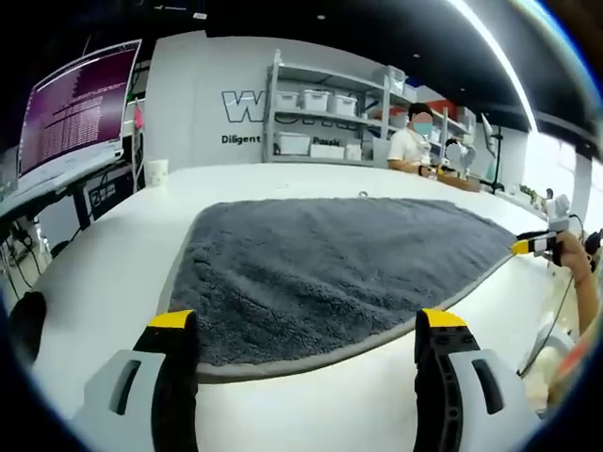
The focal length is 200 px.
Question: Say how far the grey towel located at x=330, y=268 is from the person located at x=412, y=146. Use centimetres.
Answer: 158.6

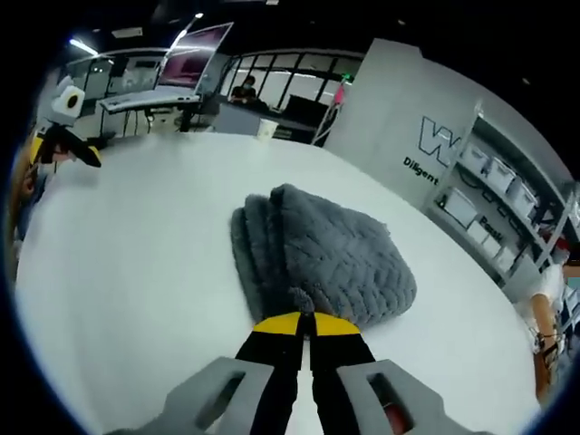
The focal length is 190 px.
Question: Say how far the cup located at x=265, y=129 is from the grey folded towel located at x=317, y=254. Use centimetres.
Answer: 65.1

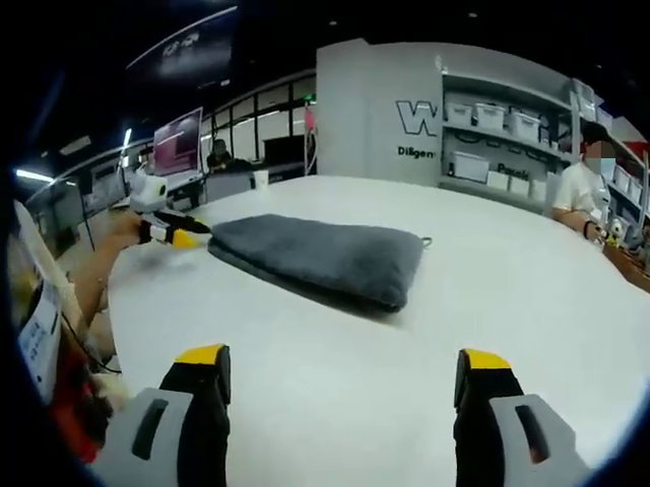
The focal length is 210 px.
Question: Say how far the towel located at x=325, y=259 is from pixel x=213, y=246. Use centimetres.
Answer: 23.5

